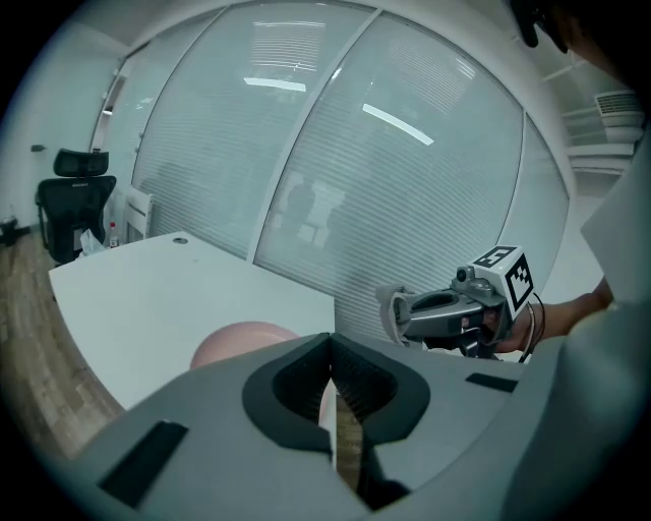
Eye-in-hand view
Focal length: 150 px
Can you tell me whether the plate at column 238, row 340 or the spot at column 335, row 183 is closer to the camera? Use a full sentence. Between the plate at column 238, row 340 and the spot at column 335, row 183, the one that comes first in depth is the plate at column 238, row 340.
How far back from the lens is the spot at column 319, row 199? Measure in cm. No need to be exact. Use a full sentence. The depth of the spot at column 319, row 199 is 54 cm.
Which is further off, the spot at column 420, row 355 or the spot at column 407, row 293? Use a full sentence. Depth comparison of the spot at column 420, row 355 and the spot at column 407, row 293: the farther is the spot at column 407, row 293.
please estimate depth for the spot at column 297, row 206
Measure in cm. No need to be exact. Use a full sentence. Looking through the camera, the spot at column 297, row 206 is about 54 cm away.
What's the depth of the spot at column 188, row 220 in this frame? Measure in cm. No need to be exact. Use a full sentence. The distance between the lens and the spot at column 188, row 220 is 55 cm.
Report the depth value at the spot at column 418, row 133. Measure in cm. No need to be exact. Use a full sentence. In camera coordinates, the spot at column 418, row 133 has a depth of 44 cm.
